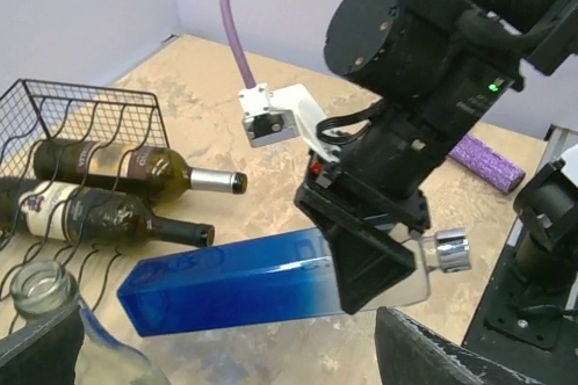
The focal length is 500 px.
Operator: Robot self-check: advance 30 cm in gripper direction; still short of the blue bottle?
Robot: No.
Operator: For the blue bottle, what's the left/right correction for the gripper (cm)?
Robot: Right by 0.9 cm.
